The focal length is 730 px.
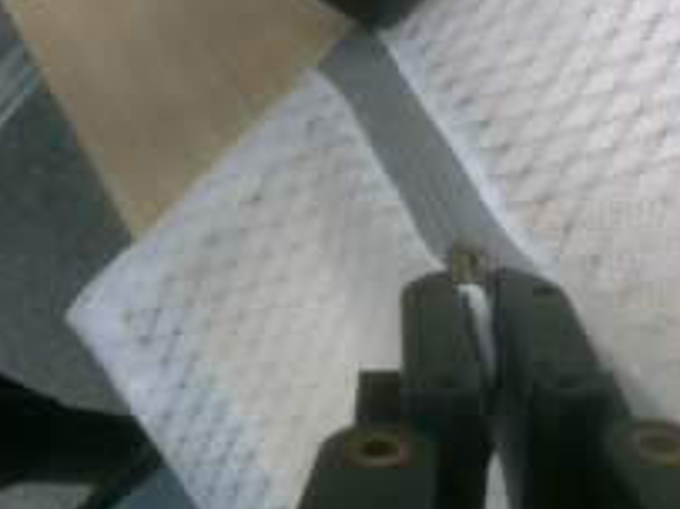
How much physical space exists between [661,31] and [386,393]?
9.5 centimetres

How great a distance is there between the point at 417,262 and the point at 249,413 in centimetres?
5.0

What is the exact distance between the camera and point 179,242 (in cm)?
17.2

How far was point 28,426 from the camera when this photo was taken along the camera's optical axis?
366 mm

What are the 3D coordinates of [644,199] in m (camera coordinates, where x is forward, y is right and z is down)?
(0.132, 0.057, -0.010)

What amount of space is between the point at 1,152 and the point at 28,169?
7.6 centimetres

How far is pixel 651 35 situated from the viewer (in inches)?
5.36

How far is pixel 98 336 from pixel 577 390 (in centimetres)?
12.6

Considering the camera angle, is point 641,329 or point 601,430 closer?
point 601,430

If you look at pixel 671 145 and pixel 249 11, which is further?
pixel 249 11

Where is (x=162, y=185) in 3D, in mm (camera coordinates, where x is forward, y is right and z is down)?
(188, -44, -17)

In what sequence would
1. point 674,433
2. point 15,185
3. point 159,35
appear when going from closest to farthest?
point 674,433 < point 159,35 < point 15,185

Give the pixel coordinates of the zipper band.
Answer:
(413, 165)

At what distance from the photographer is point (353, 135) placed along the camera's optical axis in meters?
0.160

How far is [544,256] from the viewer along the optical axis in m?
0.140

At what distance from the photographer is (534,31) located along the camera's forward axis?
146mm

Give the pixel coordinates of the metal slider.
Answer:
(467, 266)

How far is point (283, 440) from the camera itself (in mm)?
155

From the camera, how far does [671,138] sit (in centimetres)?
13.2
